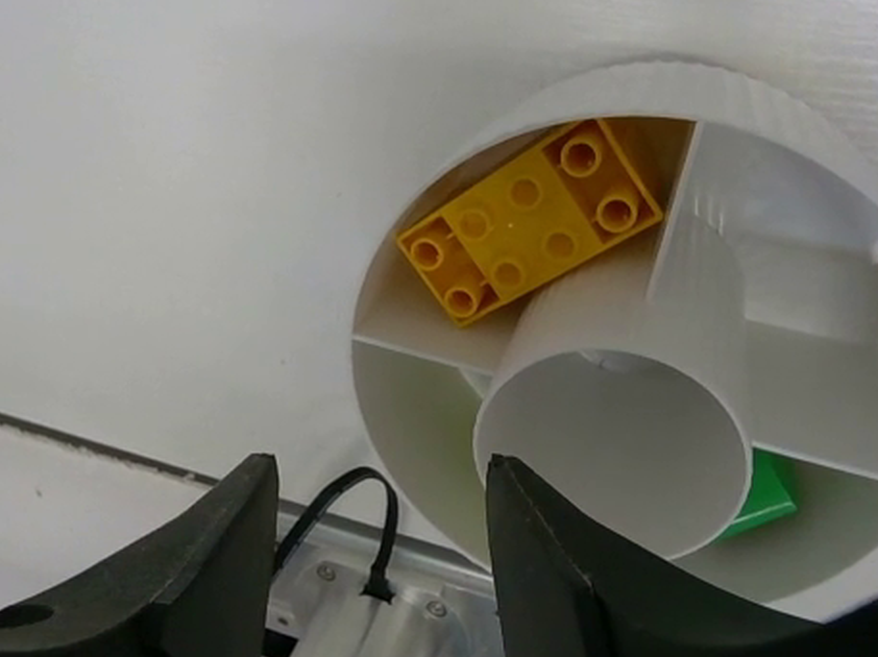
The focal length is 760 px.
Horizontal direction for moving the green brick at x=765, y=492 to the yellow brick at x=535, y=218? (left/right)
left
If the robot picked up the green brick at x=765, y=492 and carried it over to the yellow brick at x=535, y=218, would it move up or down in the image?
up
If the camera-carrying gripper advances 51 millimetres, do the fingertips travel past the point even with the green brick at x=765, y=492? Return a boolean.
true
